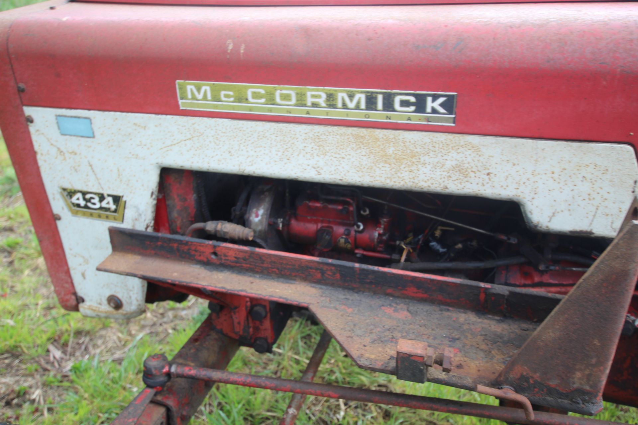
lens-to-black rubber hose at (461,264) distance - 1.218 m
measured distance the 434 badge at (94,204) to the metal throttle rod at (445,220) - 0.723 m
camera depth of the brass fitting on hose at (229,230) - 1.235 m
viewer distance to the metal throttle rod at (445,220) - 1.210 m
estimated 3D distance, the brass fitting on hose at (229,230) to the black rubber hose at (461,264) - 0.448 m
